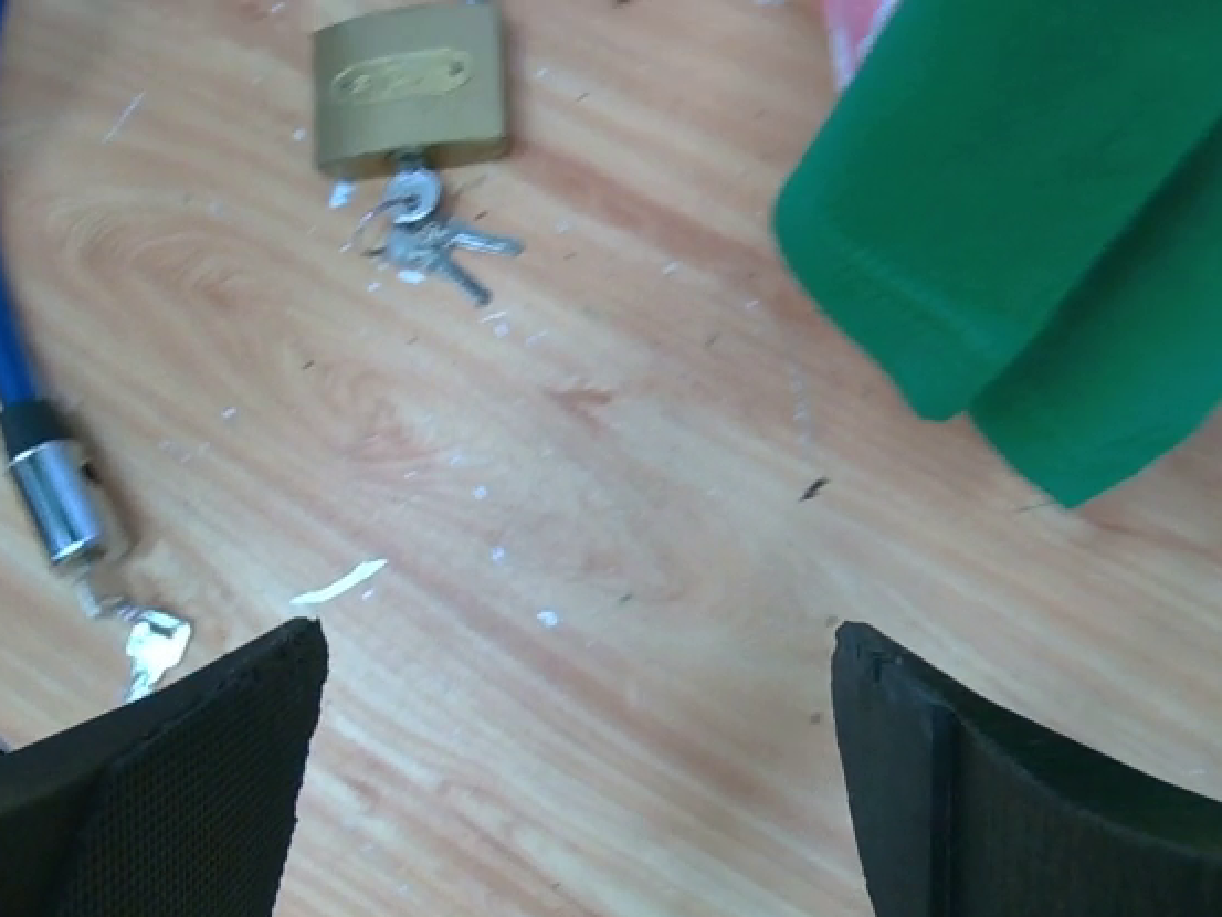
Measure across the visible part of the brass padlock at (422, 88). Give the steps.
Actual span ≈ 6.5 cm
Opposite edges: (314, 96), (504, 83)
Span in the image = √((504 - 314)² + (96 - 83)²) = 190 px
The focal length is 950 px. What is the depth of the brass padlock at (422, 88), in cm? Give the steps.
Depth = focal length · actual span / span in the image = 950 · 6.5 / 190 = 32.5 cm
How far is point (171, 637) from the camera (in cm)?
32.0
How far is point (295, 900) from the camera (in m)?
0.303
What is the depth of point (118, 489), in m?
0.330
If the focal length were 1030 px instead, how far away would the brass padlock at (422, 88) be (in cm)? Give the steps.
Depth = focal length · actual span / span in the image = 1030 · 6.5 / 190 = 35.2 cm
